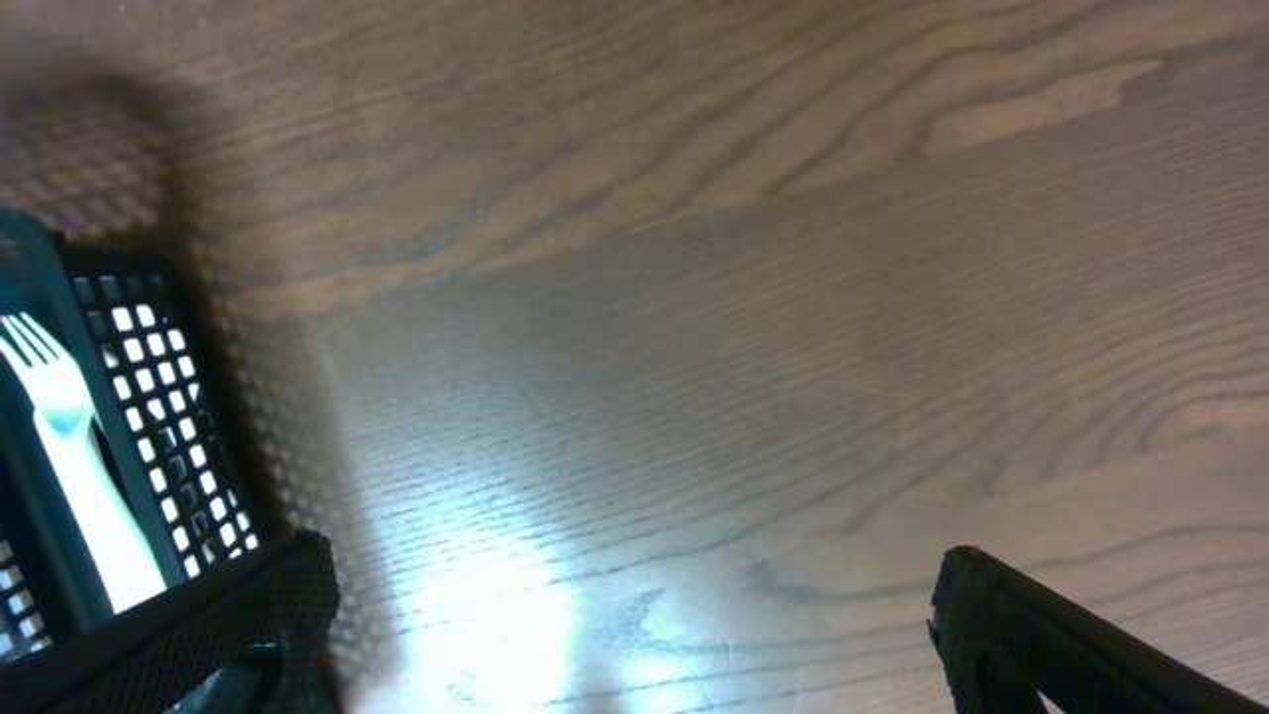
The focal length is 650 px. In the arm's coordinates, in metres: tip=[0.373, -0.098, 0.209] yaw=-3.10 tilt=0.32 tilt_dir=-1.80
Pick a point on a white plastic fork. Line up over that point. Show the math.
White plastic fork: pixel (42, 363)
Going straight down, the gripper lands at: (591, 369)
Gap right in the picture ≈ -0.240 m
Gap up in the picture ≈ 0.006 m
Picture right, in the arm's axes = (cos(yaw), sin(yaw)) = (cos(-3.10), sin(-3.10)) = (-0.999, -0.042)
Picture up, in the arm's axes = (-sin(yaw), cos(yaw)) = (0.042, -0.999)
Move = gap right × picture right + gap up × picture up = -0.240 × (-0.999, -0.042) + 0.006 × (0.042, -0.999) = (0.240, 0.004) m
Goal = tip + move = (0.373, -0.098) + (0.240, 0.004) = (0.613, -0.094) m
Distance to move = √(0.240² + 0.004²) = 0.240 m
Lined up to begin with (within 0.02 m)? 0.240 ≥ 0.02, so no
